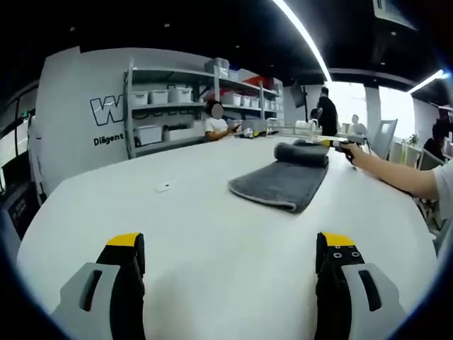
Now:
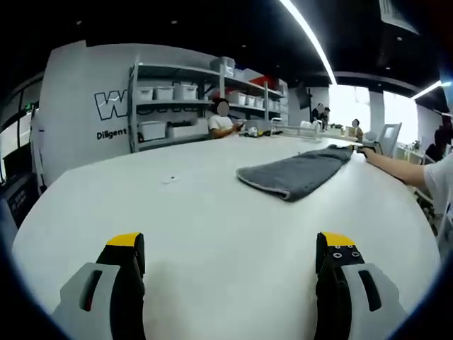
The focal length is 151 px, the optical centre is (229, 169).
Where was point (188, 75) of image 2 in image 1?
[183, 78]
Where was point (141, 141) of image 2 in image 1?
[138, 145]
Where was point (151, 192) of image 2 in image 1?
[146, 200]
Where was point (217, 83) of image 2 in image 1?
[212, 84]
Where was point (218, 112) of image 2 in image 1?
[212, 115]
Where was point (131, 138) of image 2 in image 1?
[128, 143]
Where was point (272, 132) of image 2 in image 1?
[267, 133]
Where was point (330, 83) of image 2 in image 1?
[325, 80]
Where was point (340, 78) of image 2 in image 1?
[335, 75]
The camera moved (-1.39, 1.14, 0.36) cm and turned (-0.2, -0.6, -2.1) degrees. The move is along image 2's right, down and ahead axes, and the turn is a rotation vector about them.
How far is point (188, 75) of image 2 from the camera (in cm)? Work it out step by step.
Match in image 1: (183, 78)
Lens distortion: too large to triangulate
Depth ~ 223.8 cm
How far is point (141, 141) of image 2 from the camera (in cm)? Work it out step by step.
Match in image 1: (138, 145)
Lens distortion: too large to triangulate
Depth ~ 189.8 cm
